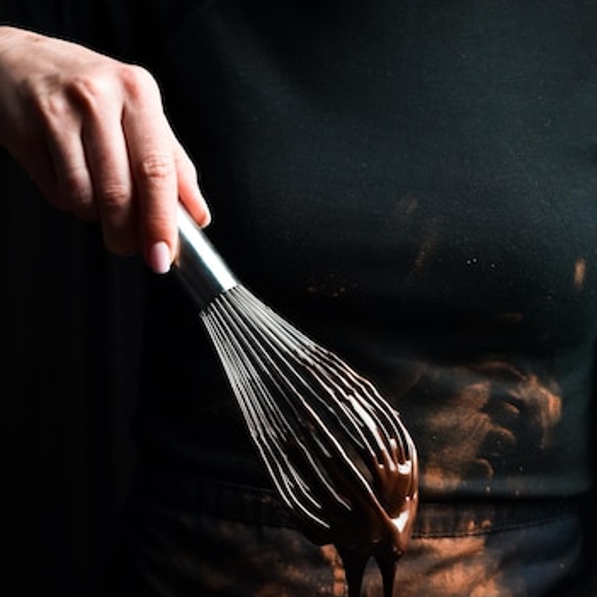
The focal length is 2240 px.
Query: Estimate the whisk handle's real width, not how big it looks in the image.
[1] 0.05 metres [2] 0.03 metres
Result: 2
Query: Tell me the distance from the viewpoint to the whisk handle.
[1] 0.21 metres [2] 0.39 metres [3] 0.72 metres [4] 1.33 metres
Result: 4
